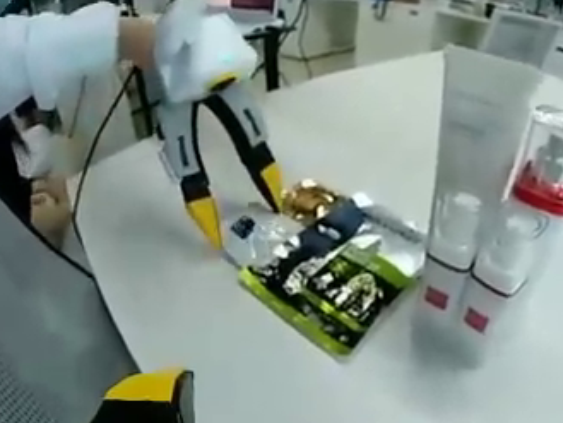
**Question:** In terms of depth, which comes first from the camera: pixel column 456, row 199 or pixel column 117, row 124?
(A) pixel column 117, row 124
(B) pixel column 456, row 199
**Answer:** (B)

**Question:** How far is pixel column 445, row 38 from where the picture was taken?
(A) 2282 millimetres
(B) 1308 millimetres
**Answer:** (A)

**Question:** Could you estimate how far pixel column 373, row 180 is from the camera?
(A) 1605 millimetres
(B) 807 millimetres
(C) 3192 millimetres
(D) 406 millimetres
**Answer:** (D)

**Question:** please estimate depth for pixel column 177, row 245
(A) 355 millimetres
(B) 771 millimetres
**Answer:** (A)

